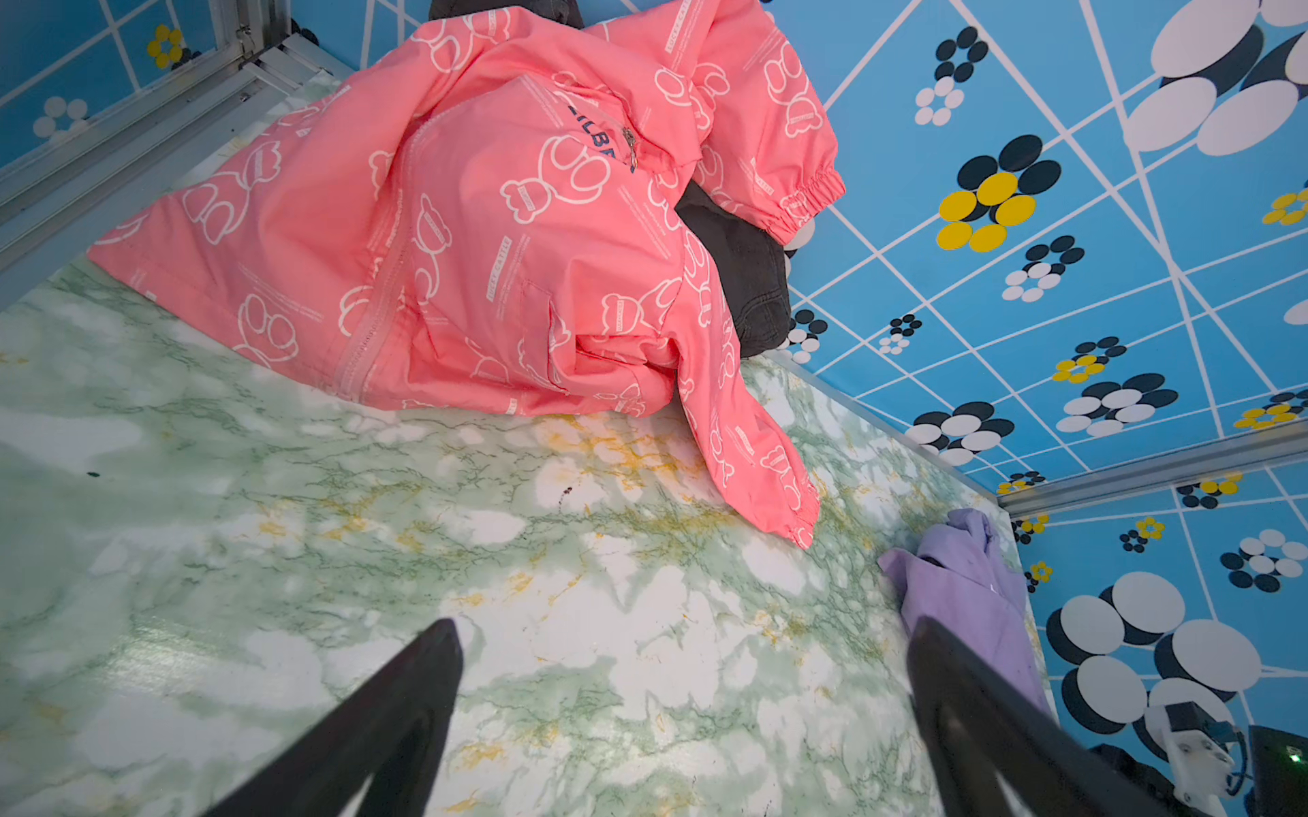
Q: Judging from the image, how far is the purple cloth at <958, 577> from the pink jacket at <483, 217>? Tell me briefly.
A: Approximately 60.3 cm.
